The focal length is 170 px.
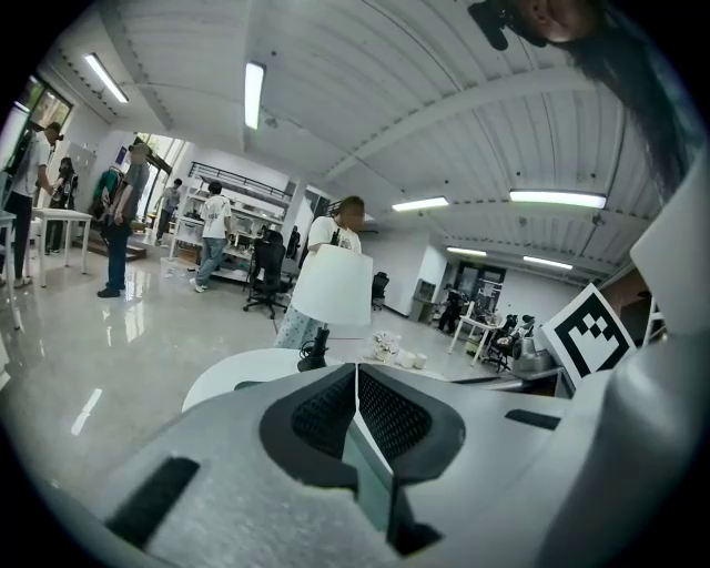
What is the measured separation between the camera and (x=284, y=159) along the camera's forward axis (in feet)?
10.13

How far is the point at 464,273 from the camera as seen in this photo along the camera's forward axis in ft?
16.86

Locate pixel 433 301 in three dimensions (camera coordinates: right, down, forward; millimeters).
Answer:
(2506, 592, 5087)

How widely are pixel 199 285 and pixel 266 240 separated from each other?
1372mm

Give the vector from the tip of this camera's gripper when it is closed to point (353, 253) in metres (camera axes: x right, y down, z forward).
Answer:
(-0.012, -0.119, 0.261)

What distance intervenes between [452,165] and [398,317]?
3803 millimetres

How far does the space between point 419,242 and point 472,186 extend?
2514mm

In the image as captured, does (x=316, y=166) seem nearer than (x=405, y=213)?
Yes

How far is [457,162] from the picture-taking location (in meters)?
1.88

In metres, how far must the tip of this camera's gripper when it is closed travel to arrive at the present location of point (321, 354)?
0.39

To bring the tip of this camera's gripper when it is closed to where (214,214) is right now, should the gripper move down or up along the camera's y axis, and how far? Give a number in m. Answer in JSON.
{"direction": "up", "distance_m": 1.007}

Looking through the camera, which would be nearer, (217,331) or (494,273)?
(217,331)

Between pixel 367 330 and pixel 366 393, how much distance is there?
2984 mm

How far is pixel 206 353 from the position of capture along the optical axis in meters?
1.05

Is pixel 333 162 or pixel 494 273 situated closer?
pixel 333 162

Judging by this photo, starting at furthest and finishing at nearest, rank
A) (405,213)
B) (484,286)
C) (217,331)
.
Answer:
(484,286) > (405,213) > (217,331)

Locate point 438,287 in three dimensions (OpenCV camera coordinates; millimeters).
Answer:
(2716, 165, 5123)

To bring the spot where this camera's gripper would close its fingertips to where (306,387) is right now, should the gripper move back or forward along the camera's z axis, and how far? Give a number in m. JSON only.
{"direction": "back", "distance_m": 0.036}

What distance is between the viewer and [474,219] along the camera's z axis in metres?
3.17

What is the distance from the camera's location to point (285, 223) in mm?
3343

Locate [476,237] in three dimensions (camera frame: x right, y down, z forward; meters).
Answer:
(3.409, -1.265, 4.038)

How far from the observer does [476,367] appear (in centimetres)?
236.7

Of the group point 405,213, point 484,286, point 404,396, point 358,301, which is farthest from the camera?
point 484,286

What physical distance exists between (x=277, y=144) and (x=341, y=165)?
53.09 inches

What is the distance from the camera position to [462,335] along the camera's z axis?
13.275ft

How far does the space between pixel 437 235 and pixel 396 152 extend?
3234 mm

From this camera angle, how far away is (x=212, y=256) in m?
2.01
